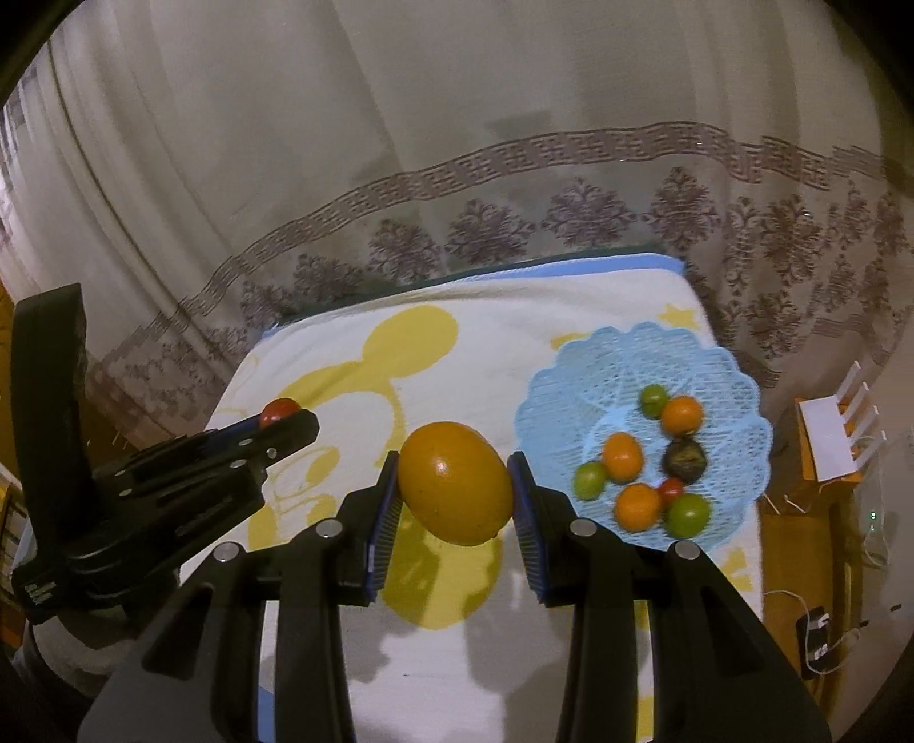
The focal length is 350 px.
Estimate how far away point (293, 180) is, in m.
0.458
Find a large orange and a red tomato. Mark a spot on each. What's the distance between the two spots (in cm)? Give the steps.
Large orange: pixel (455, 480), depth ≈ 9.9 cm
Red tomato: pixel (274, 411), depth ≈ 17.4 cm
Offset in the image plane ≈ 9.9 cm
Depth offset = 17.4 − 9.9 = 7.5 cm
Straight-line distance = √(offset in the image plane² + depth offset²) = √(9.9² + 7.5²) = 12.4 cm
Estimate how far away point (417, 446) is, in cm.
10.6
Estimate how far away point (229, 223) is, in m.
0.518
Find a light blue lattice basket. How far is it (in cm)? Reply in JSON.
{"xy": [578, 400], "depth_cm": 31.1}
